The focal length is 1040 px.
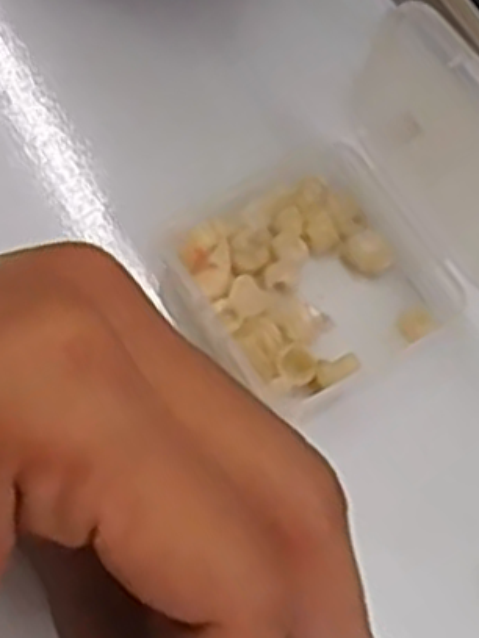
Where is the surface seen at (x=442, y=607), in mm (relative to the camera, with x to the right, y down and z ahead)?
(43, 61, 240)

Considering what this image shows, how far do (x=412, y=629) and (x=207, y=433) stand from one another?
8.4 cm

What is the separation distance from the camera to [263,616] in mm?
171

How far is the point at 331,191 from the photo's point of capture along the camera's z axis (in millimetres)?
262

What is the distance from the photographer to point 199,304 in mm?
248

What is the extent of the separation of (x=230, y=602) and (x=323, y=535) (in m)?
0.03

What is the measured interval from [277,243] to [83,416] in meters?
0.11

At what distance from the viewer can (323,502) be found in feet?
0.61

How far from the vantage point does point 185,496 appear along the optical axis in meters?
0.16

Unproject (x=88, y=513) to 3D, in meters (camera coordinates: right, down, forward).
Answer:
(-0.023, 0.029, 0.160)

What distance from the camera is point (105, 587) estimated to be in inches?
8.49

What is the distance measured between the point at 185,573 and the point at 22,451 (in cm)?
3.2

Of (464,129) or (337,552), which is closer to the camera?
(337,552)

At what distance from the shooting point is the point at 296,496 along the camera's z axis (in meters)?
0.18

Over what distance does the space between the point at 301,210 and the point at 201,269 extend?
0.03m

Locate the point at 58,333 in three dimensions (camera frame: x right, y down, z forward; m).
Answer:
(-0.028, 0.002, 0.158)

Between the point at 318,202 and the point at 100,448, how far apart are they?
0.12 metres

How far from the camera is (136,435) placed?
161mm

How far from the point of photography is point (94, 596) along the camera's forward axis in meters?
0.22
